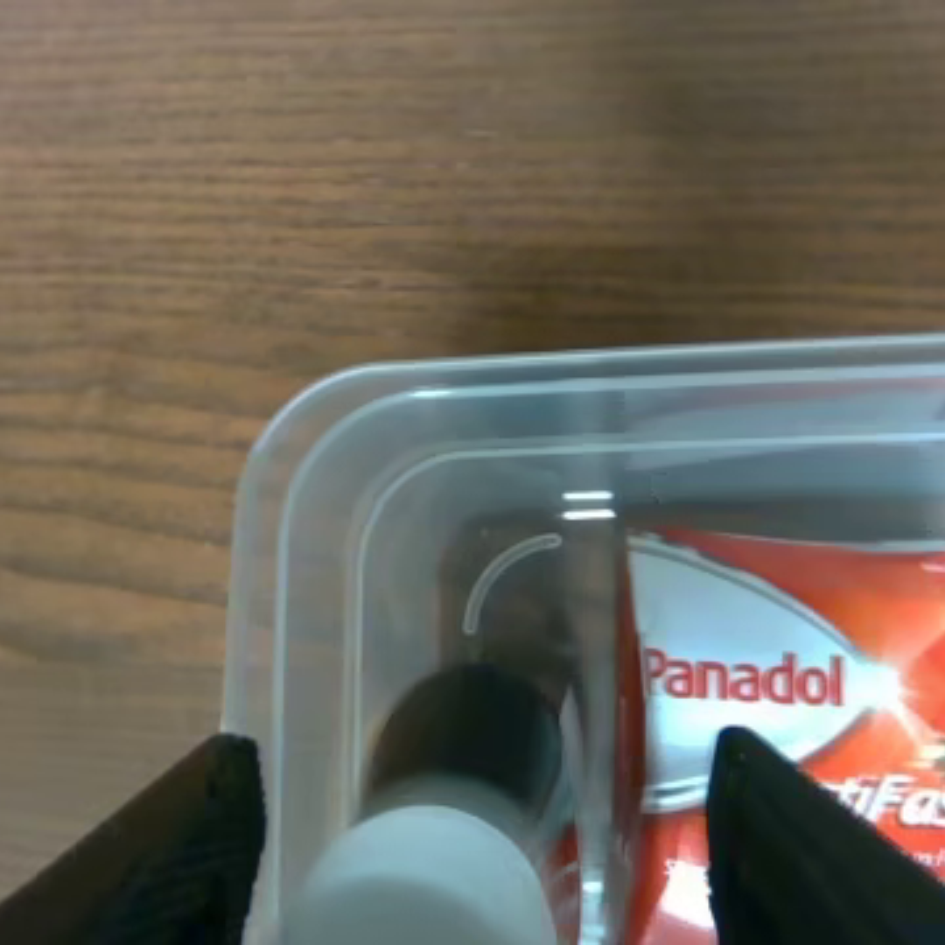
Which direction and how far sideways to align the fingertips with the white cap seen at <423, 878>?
About 0.3cm left, I think.

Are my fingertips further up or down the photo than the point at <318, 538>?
The fingertips are further down in the photo.

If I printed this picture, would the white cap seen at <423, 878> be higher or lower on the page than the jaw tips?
In the picture, the white cap seen at <423, 878> appears lower than the jaw tips.

